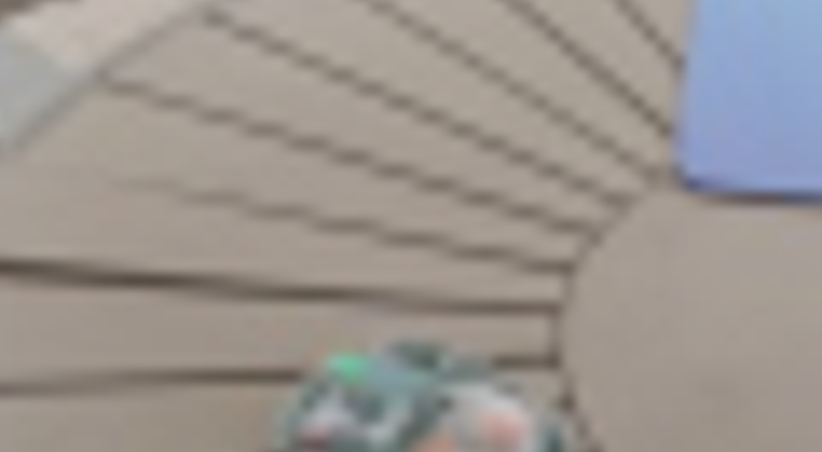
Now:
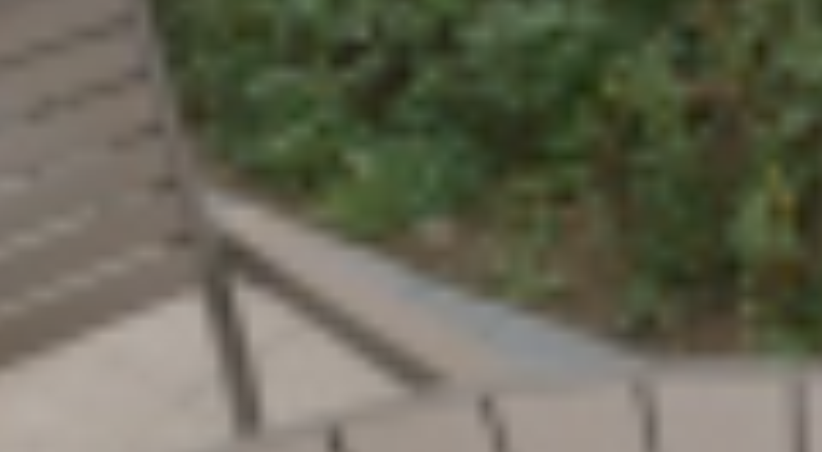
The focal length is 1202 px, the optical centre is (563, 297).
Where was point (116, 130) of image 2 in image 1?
out of view
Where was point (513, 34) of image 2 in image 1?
out of view
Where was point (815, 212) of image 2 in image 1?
out of view
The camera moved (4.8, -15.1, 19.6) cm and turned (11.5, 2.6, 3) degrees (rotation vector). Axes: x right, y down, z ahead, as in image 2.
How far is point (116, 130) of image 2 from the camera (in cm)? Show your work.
In image 1: out of view, so can't triangulate
Depth ≈ 91.0 cm
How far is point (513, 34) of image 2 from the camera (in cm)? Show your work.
In image 1: out of view, so can't triangulate
Depth ≈ 209.1 cm
